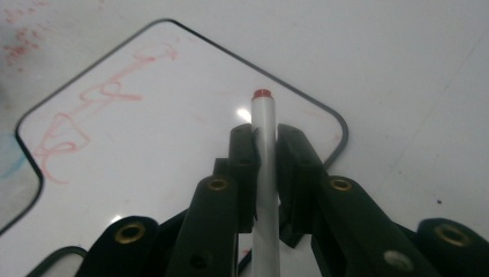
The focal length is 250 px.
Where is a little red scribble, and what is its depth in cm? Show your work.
Location: (65, 139)
Edge pixels: (41, 170), (151, 45)
Apparent size = sqrt((151 - 41)^2 + (170 - 45)^2) = 167 px
Real size: about 12.9 cm
Depth = focal length * real size / apparent size = 250 * 12.9 / 167 = 19.3 cm
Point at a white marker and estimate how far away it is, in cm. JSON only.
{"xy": [265, 262], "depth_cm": 9.0}
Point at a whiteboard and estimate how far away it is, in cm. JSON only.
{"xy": [125, 136], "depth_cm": 17.5}
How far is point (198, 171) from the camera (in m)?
0.15
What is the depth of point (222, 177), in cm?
7.6
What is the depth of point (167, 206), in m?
0.15
